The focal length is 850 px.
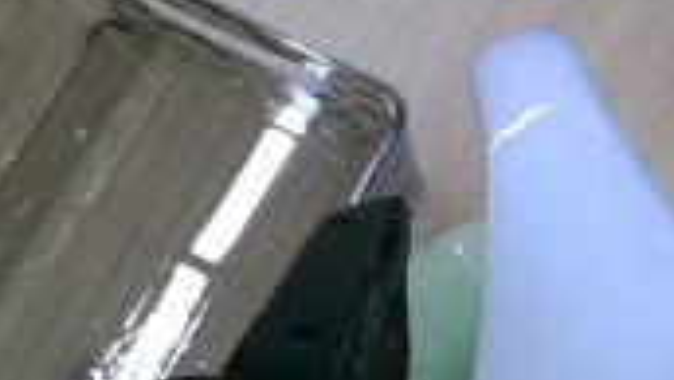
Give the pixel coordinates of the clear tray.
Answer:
[33,244]

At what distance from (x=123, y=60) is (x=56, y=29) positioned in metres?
0.026

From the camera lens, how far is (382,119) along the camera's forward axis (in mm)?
296

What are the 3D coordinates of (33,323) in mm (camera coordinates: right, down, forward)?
(-112, 51, 350)

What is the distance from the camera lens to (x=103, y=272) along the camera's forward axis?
0.350m

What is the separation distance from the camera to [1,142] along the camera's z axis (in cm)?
36.1

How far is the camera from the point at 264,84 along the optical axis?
34.7cm

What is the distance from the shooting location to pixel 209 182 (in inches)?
13.85

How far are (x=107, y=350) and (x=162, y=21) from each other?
126mm

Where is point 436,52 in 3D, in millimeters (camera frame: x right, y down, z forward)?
(42, -56, 349)

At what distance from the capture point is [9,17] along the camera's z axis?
1.096 feet

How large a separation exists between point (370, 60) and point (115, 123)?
0.104 metres

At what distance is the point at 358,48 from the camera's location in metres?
0.355

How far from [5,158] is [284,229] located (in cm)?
11.3

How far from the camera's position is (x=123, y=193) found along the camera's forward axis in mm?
357
